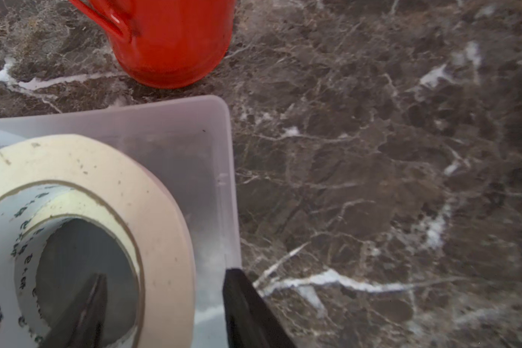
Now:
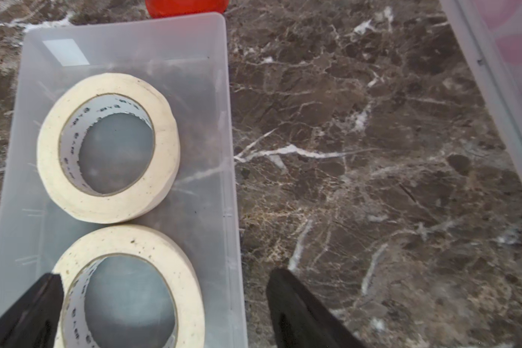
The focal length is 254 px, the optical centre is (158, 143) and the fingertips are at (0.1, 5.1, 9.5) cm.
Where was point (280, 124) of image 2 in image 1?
[313, 237]
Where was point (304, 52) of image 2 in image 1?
[346, 119]
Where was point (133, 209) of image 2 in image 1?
out of view
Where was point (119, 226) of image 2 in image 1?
out of view
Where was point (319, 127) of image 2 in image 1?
[371, 241]
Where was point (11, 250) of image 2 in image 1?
out of view
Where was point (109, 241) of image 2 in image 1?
out of view
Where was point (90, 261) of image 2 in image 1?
out of view
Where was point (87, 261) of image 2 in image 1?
out of view
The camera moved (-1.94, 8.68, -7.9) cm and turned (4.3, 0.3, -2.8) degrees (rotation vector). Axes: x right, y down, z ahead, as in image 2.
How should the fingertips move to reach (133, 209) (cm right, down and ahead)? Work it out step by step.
Match in image 1: out of view, so can't triangulate
Depth by eye: about 18.9 cm
Right of the camera: about -1.9 cm
Down from the camera: about 4.6 cm
Offset = (right, down, depth) - fingertips = (-1.9, 4.6, 18.9) - (0.1, 5.1, 9.5) = (-2.0, -0.5, 9.4) cm
Is that point where the fingertips would close? no
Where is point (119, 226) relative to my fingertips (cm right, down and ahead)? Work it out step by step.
Match in image 1: out of view, so can't triangulate
Depth by eye: about 18.8 cm
Right of the camera: about -2.9 cm
Down from the camera: about 5.7 cm
Offset = (right, down, depth) - fingertips = (-2.9, 5.7, 18.8) - (0.1, 5.1, 9.5) = (-3.0, 0.6, 9.3) cm
Is that point where the fingertips would close? no
